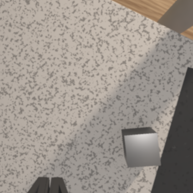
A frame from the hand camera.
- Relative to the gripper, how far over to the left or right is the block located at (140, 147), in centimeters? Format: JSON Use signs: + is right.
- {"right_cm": 9.8}
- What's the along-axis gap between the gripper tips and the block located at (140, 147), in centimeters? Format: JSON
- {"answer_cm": 17.6}
